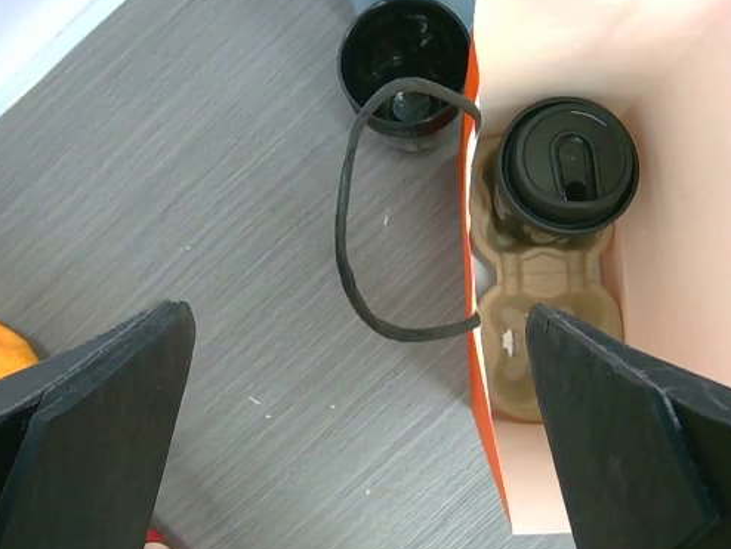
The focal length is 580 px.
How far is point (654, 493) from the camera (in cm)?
8.4
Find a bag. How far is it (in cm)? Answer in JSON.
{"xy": [719, 268], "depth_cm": 28.2}
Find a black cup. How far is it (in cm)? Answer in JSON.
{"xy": [568, 163], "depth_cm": 35.1}
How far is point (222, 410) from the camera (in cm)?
49.3
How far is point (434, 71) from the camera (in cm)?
44.5
